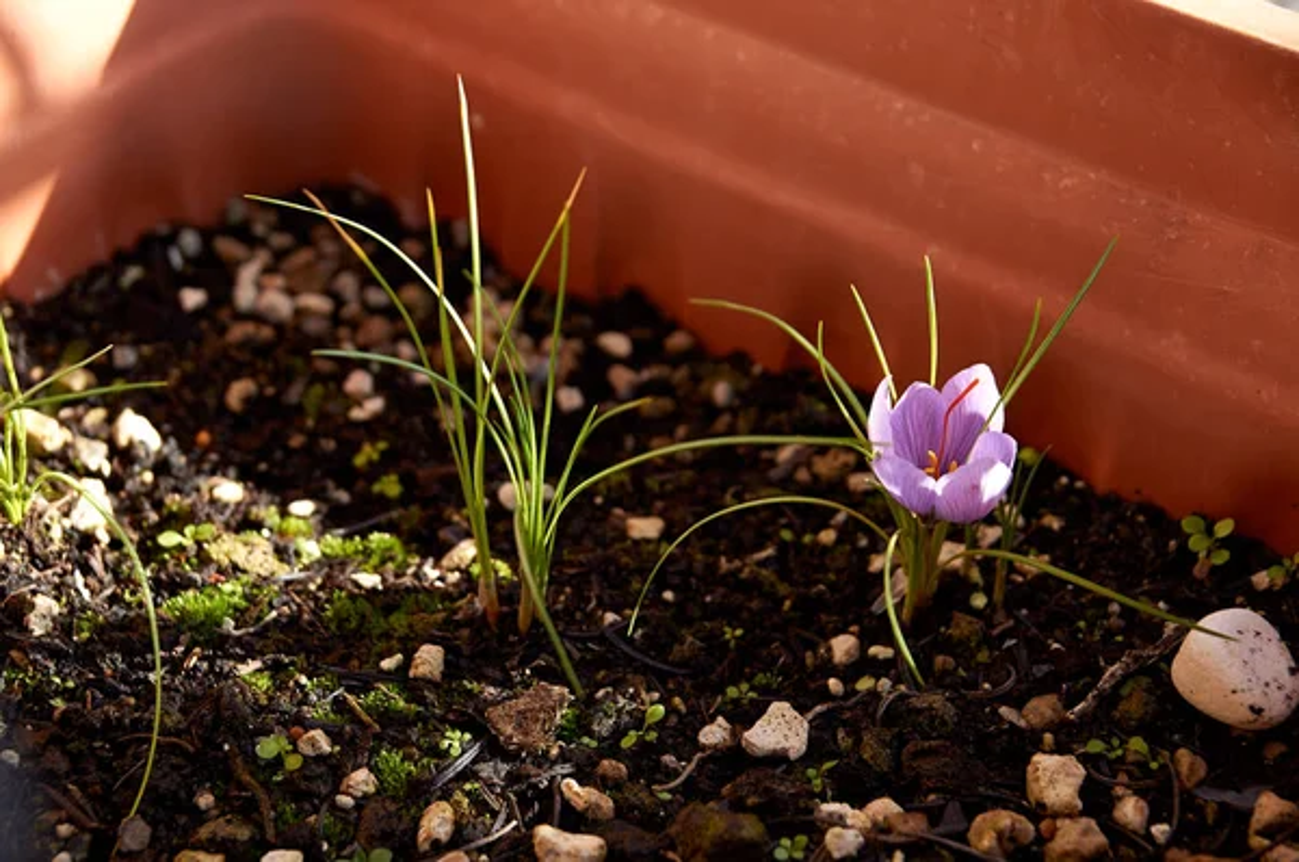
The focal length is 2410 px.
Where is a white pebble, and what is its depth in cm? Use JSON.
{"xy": [1239, 672], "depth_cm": 56.7}
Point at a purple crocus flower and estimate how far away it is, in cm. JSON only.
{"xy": [942, 447], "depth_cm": 58.6}
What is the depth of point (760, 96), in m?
0.67
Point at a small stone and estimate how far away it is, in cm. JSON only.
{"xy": [529, 717], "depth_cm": 59.0}
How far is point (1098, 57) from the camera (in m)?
0.61
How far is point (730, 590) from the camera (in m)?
0.64
